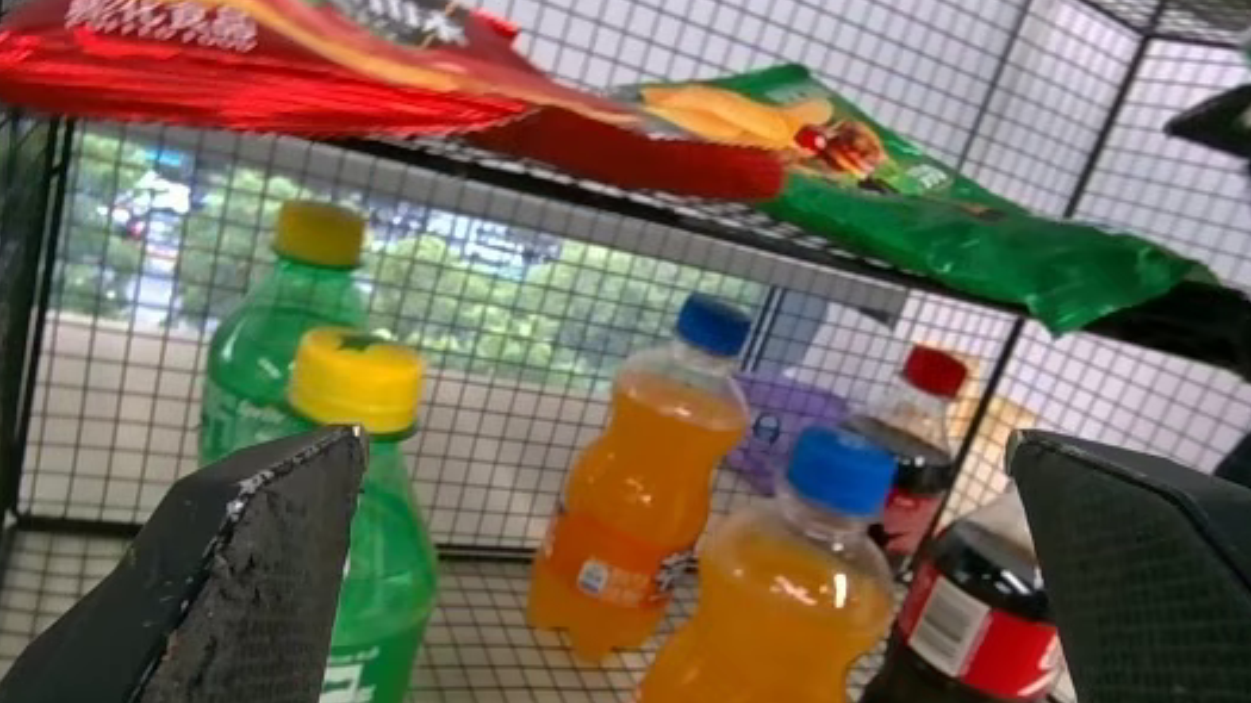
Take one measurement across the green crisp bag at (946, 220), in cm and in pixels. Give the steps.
Actual size ≈ 15.2 cm
Endpoints: (671, 83), (1121, 307)
Size in the image = √((1121 − 671)² + (307 − 83)²) = 503 px
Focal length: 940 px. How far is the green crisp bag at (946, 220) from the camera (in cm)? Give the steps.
Depth = focal length × actual size / size in the image = 940 × 15.2 / 503 = 28.4 cm
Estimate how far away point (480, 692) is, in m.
0.359
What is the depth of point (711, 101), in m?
0.297
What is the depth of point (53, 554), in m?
0.355
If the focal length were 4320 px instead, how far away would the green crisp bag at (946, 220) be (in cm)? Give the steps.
Depth = focal length × actual size / size in the image = 4320 × 15.2 / 503 = 130.5 cm
